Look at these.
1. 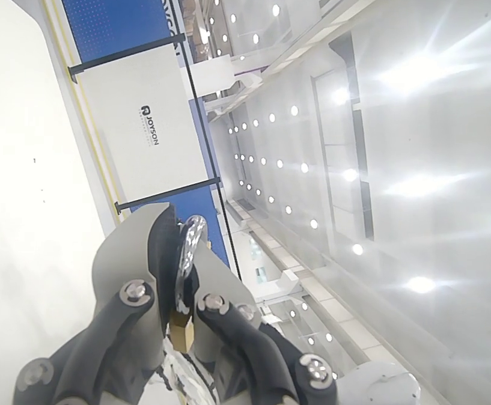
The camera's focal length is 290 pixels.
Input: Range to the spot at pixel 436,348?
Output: 5.0 m
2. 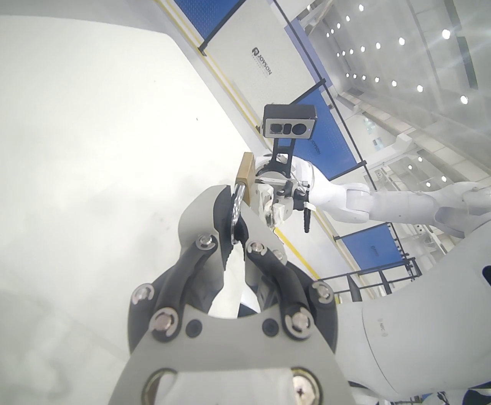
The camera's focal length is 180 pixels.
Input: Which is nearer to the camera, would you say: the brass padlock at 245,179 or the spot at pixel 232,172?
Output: the brass padlock at 245,179
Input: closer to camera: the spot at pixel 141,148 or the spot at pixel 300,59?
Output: the spot at pixel 141,148
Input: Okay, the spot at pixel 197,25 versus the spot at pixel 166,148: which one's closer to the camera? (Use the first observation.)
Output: the spot at pixel 166,148
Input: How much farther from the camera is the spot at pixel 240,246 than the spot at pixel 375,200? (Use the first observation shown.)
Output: 1.7 m
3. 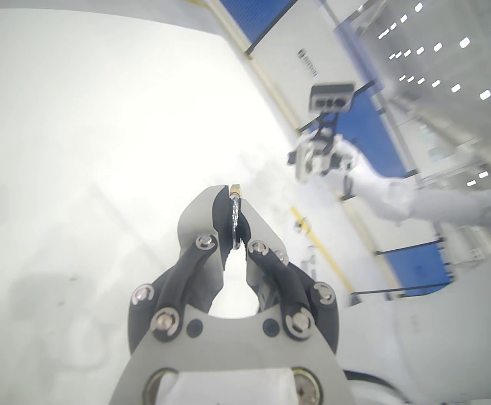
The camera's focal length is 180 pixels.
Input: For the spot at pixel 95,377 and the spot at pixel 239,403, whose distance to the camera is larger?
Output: the spot at pixel 95,377
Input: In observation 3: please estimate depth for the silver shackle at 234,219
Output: 0.1 m
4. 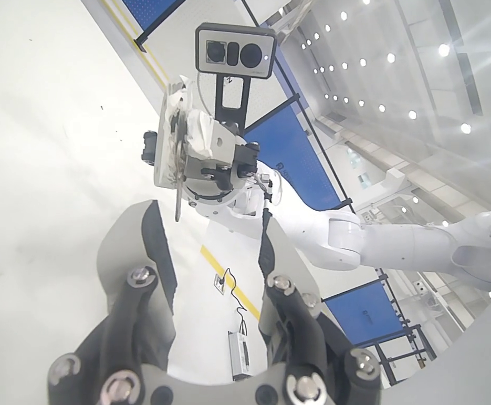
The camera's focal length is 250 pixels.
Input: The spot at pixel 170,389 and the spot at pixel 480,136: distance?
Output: 6.3 m
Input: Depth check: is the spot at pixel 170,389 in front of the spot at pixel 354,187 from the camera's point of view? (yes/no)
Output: yes
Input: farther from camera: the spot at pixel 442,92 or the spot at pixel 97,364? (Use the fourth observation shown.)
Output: the spot at pixel 442,92
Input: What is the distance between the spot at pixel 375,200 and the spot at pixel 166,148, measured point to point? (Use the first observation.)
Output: 4.0 m
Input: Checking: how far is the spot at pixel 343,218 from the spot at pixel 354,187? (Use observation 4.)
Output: 6.0 m
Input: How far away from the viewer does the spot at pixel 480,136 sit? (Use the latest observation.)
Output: 4.6 m
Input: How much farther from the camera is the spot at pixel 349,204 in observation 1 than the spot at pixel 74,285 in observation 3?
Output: 5.8 m
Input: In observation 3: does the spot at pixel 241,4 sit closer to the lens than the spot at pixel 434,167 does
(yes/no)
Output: yes
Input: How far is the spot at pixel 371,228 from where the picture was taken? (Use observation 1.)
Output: 5.6 m
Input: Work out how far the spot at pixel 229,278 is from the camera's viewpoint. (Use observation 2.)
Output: 0.4 m
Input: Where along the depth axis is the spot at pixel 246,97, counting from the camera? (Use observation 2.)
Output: 2.7 m
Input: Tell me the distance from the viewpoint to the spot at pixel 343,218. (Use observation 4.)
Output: 0.5 m
